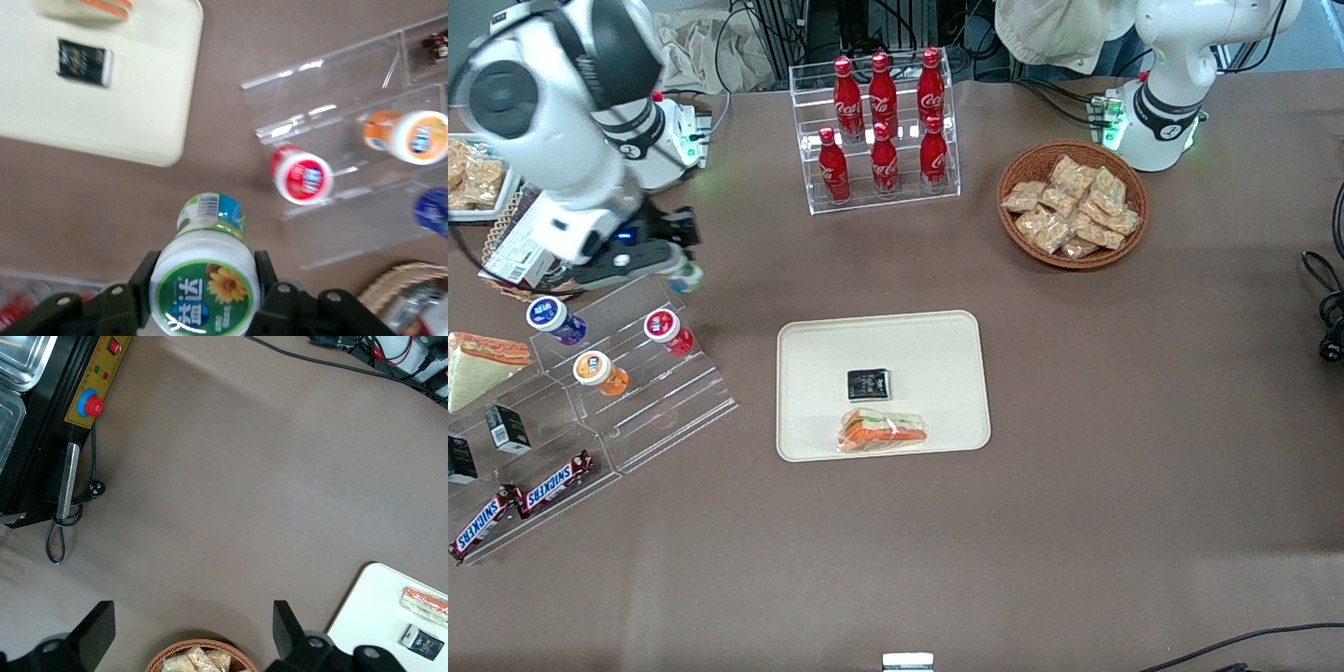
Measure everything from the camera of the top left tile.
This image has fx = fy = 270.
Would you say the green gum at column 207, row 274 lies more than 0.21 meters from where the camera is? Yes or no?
no
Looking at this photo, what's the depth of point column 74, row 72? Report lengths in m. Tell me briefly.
About 0.395 meters from the camera.
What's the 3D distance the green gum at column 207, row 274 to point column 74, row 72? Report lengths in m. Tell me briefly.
Straight line: 0.396 meters.
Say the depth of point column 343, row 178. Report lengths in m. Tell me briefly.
About 0.445 meters.
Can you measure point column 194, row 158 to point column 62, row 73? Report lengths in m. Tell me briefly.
Just about 0.233 meters.
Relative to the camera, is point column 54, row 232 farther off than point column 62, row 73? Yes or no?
yes
